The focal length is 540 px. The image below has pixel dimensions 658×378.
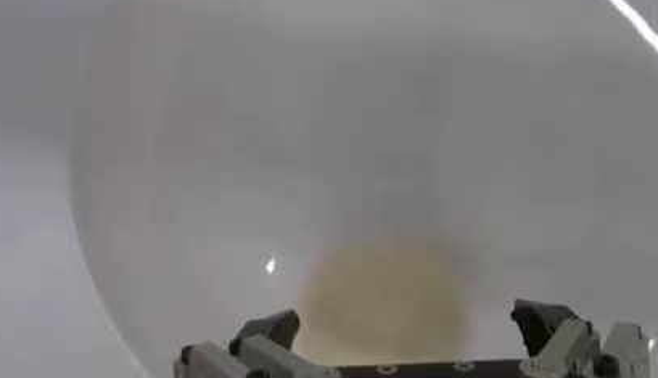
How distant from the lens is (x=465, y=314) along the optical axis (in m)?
0.269

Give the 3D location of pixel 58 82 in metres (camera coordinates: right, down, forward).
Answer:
(-0.133, -0.053, 0.278)

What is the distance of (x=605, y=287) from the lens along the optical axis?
267 mm

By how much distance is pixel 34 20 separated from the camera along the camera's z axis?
0.914ft

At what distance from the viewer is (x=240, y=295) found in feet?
0.891

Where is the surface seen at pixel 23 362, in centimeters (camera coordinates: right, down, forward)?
(-14.9, 8.5, 27.5)

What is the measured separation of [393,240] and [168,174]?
4.58 inches

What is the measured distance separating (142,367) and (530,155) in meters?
0.220

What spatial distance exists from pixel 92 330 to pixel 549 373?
0.221 m

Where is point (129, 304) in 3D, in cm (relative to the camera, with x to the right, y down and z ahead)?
(-9.5, 5.6, 26.7)

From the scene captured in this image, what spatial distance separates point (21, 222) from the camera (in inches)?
10.89

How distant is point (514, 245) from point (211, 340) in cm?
16.0

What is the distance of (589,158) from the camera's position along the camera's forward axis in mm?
267

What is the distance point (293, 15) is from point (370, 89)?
53 millimetres

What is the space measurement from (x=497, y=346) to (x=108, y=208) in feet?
0.680

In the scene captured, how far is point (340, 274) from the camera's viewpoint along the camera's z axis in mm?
271

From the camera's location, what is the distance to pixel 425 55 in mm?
271

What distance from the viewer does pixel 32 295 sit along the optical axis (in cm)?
27.6
